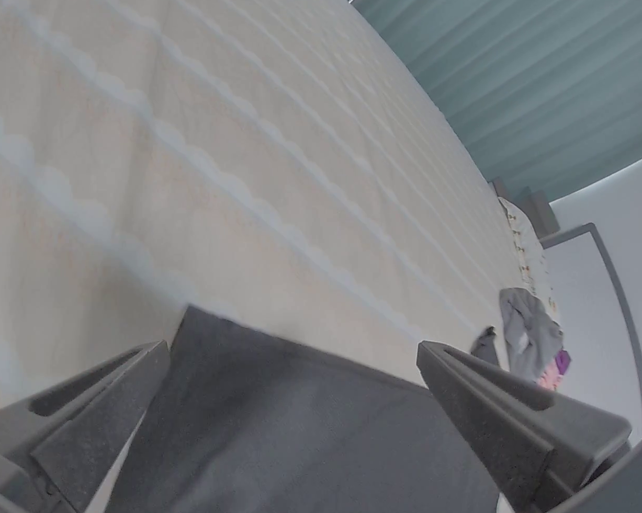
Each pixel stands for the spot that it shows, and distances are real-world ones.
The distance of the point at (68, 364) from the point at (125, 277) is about five centimetres.
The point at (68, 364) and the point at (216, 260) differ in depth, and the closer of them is the point at (68, 364).
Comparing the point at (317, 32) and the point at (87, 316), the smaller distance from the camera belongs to the point at (87, 316).
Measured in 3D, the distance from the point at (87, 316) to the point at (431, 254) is thirty-eight centimetres.
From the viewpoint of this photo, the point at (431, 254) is thirty-seven centimetres away.
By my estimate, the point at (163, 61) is fifteen centimetres from the camera.
